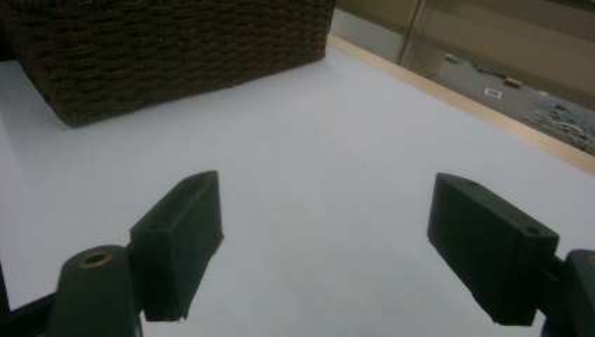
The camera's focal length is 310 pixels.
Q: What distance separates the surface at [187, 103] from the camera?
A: 37.0 centimetres
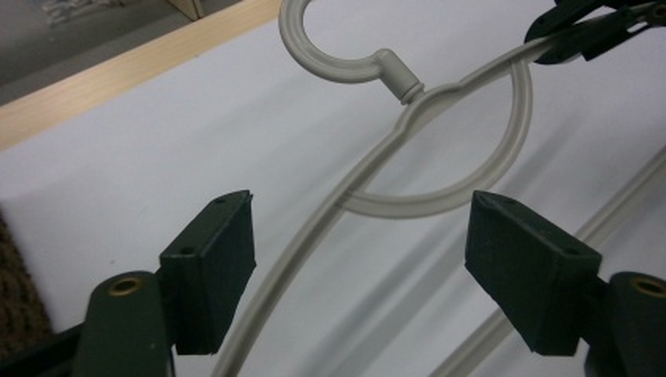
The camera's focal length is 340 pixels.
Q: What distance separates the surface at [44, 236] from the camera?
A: 24.3 centimetres
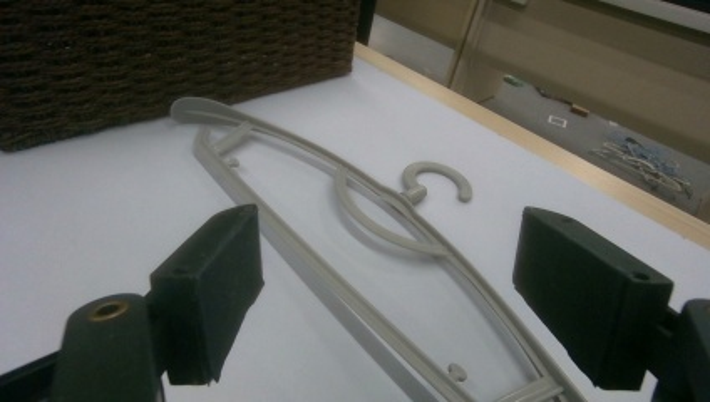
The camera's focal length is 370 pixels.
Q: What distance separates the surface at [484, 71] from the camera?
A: 195.9 centimetres
